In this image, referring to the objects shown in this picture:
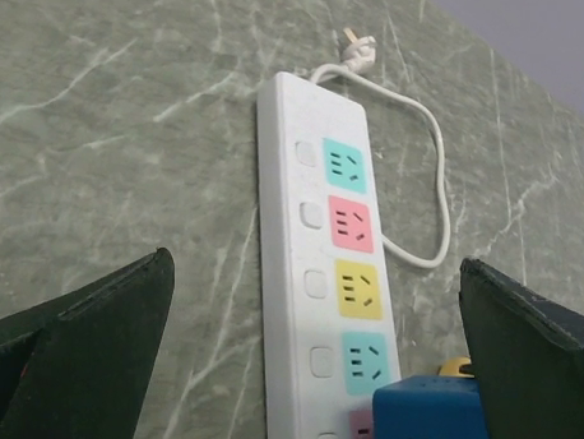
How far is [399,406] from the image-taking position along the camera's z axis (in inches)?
8.51

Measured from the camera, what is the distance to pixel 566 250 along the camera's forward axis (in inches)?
22.84

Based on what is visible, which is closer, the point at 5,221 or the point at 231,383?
the point at 5,221

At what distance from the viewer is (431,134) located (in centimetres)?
48.9

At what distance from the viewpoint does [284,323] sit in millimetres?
261

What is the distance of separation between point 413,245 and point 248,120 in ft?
0.546

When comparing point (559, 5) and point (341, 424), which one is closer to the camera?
point (341, 424)

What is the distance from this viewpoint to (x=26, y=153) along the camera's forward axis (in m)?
0.247

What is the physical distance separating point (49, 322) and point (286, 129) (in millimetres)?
229

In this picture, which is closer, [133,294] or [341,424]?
[133,294]

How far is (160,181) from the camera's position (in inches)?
11.17

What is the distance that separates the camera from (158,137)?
0.966 ft

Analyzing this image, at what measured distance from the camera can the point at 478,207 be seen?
19.30 inches

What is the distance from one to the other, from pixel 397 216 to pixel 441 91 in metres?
0.214

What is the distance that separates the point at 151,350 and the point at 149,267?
23mm

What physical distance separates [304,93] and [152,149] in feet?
0.347

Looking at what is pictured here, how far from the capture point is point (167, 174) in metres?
0.288

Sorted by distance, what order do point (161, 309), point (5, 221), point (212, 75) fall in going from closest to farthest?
1. point (161, 309)
2. point (5, 221)
3. point (212, 75)

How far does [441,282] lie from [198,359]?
225mm

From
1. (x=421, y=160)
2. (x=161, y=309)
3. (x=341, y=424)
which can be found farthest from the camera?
(x=421, y=160)

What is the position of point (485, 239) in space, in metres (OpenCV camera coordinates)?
(0.188, 0.019, 0.472)

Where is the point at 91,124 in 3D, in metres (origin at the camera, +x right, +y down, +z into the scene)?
(-0.106, -0.051, 0.273)

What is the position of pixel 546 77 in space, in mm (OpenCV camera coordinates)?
(406, -227, 758)
